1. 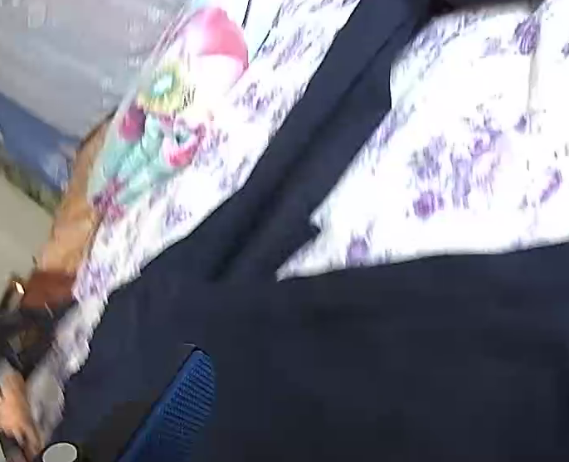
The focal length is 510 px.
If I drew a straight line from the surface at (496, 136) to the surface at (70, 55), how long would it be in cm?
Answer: approximately 118.3 centimeters
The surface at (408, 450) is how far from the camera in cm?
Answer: approximately 16.0 centimeters
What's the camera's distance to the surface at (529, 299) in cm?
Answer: approximately 15.4 centimeters
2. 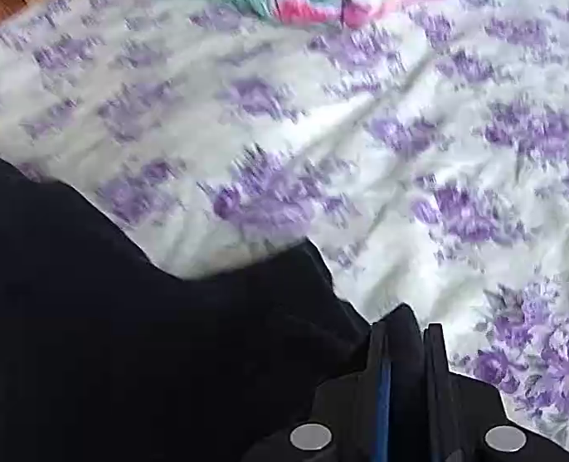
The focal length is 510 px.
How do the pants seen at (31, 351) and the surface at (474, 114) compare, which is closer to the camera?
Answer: the pants seen at (31, 351)
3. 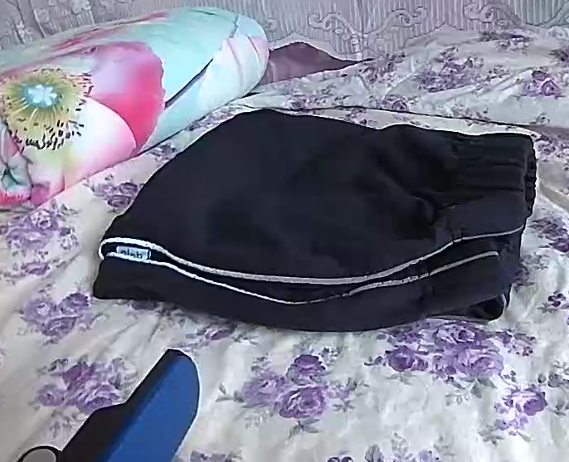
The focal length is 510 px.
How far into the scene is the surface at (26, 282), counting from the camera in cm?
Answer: approximately 32.1 centimeters
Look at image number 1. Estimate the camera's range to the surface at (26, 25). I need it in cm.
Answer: approximately 107.6 centimeters
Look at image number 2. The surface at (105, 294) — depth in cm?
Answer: approximately 19.2 centimeters
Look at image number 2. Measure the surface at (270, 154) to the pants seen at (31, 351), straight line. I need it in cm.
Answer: approximately 17.5 centimeters
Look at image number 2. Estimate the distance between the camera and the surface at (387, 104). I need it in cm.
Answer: approximately 32.4 centimeters
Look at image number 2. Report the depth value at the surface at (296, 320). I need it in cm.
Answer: approximately 17.9 centimeters
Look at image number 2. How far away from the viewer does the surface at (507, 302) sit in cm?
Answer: approximately 20.4 centimeters
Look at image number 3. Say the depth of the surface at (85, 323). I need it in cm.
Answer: approximately 28.1 centimeters
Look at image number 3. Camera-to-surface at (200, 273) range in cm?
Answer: approximately 29.9 centimeters
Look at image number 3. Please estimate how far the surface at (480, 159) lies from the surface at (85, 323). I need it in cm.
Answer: approximately 26.8 centimeters
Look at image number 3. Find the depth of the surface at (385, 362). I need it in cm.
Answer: approximately 23.2 centimeters
